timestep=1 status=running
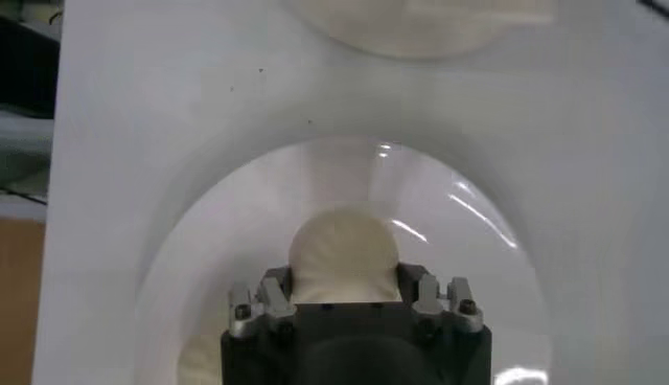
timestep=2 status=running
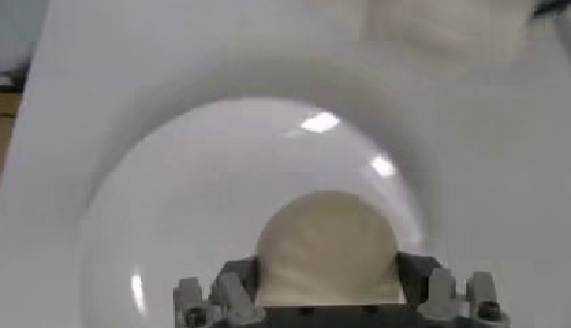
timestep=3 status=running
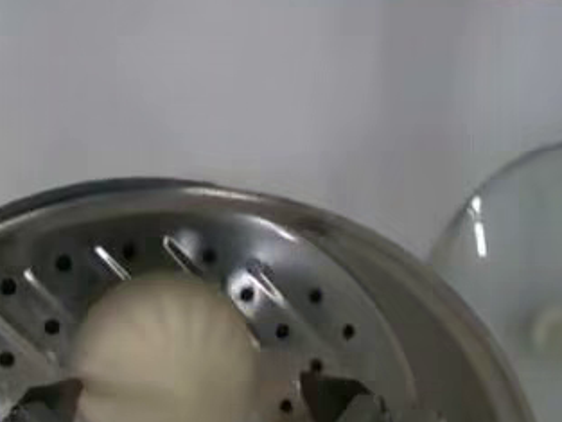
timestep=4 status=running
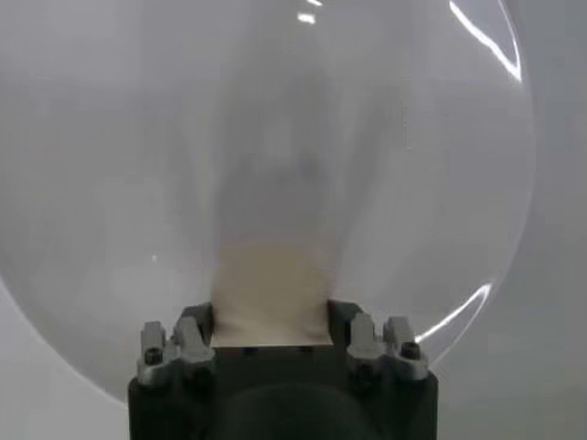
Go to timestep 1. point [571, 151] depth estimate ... 32.1 cm.
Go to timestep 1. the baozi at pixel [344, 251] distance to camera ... 22.9 cm.
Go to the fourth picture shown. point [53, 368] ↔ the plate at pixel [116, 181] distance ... 11.7 cm.
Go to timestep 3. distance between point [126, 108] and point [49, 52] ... 5.9 cm.
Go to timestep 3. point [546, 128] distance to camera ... 50.4 cm.
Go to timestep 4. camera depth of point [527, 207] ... 25.8 cm.
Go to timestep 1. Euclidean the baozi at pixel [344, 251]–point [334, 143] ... 8.9 cm.
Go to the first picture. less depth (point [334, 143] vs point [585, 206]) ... Point [334, 143].
